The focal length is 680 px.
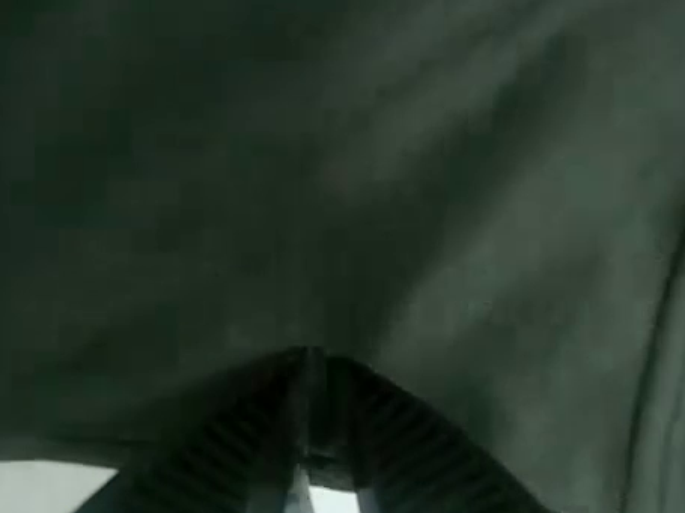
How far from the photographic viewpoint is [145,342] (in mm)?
130

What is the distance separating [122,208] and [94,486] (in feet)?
0.21

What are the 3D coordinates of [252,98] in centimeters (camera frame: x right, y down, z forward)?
(-1.7, -2.9, 12.8)

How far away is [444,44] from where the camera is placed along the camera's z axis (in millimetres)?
128

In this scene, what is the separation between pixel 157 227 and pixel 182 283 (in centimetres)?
1.1

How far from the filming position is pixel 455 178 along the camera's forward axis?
132mm

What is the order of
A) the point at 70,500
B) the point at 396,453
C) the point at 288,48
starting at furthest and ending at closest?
the point at 70,500
the point at 288,48
the point at 396,453

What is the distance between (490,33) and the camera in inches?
5.06

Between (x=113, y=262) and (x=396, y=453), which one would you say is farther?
(x=113, y=262)

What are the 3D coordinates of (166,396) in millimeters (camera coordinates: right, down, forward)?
(-34, 27, 131)

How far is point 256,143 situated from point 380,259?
32 millimetres

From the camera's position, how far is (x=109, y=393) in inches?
5.14

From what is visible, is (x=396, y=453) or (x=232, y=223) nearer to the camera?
(x=396, y=453)

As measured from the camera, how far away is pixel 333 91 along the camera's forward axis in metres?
0.13

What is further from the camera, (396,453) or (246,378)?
(246,378)

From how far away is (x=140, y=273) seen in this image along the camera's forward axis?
0.426ft

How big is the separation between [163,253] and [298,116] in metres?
0.04

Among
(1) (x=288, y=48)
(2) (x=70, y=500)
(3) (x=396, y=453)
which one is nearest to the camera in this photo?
(3) (x=396, y=453)

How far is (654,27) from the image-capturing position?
0.433 ft

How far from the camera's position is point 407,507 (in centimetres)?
9.0

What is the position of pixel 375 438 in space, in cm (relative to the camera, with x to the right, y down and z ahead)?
(0.5, 2.8, 10.5)

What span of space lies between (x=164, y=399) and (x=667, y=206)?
4.24 inches
